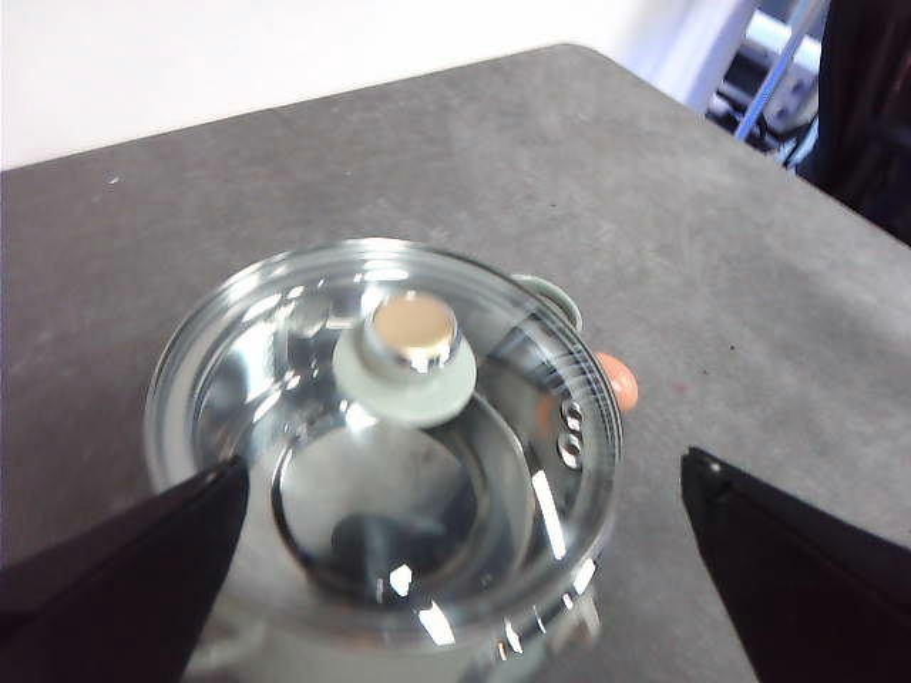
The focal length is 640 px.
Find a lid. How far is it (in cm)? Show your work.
Pixel: (422, 420)
Opposite edges: (148, 399), (612, 481)
Size in the image = sqrt((612 - 148)^2 + (481 - 399)^2) = 471 px
Real size ≈ 23.6 cm
Distance from the camera = focal length * real size / size in the image = 640 * 23.6 / 471 = 32.1 cm
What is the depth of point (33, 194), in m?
0.582
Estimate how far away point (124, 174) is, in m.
0.621
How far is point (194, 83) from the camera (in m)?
0.662
